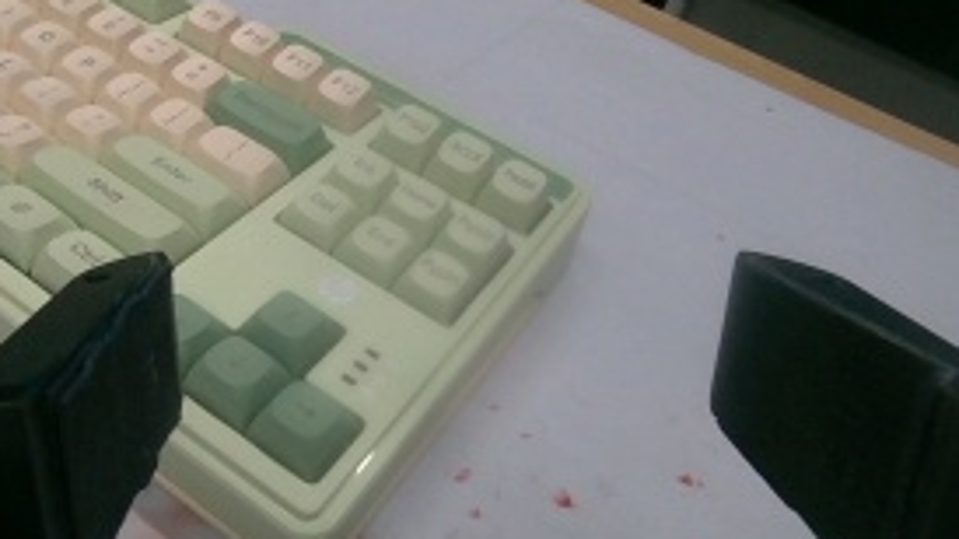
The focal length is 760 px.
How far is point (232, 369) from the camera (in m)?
0.17
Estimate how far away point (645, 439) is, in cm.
21.9
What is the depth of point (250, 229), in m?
0.21
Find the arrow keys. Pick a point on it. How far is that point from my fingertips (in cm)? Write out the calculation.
Where the fingertips would meet: at (447, 320), depth ≈ 11.2 cm
Arrow keys: at (302, 425), depth ≈ 16.3 cm
Forward = object depth − fingertip depth = 16.3 − 11.2 = 5.1 cm
Right of the fingertips ≈ -2.7 cm
Down from the fingertips ≈ 2.5 cm
Total distance = √(forward² + right² + down²) = √(5.1² + (-2.7)² + 2.5²) = 6.3 cm
